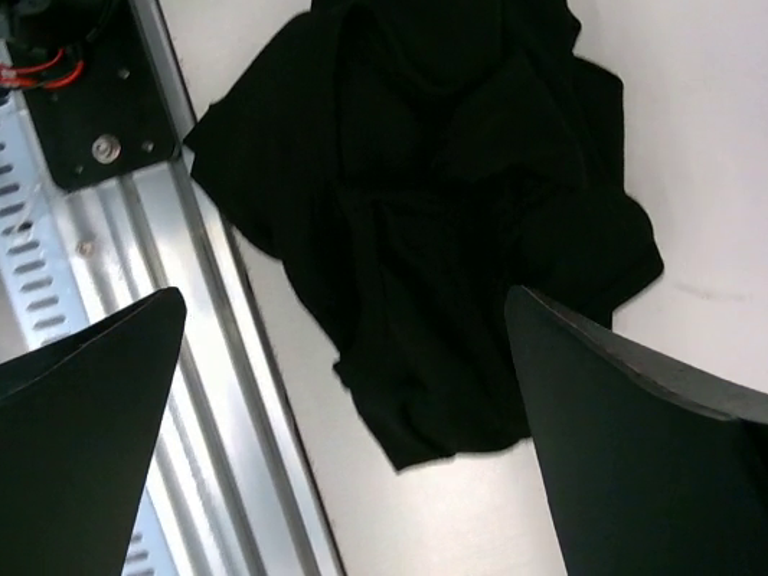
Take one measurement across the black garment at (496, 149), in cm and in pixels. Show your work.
True span ≈ 18.5 cm
Edge pixels: (296, 288), (607, 73)
Span in pixels = √((607 − 296)² + (288 − 73)²) = 378 px
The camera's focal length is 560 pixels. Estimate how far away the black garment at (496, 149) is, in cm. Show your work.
Depth = focal length × true span / span in pixels = 560 × 18.5 / 378 = 27.4 cm
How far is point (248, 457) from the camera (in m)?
0.314
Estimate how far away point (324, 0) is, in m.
0.265
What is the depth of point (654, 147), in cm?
30.2
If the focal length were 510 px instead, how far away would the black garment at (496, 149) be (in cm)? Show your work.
Depth = focal length × true span / span in pixels = 510 × 18.5 / 378 = 25.0 cm
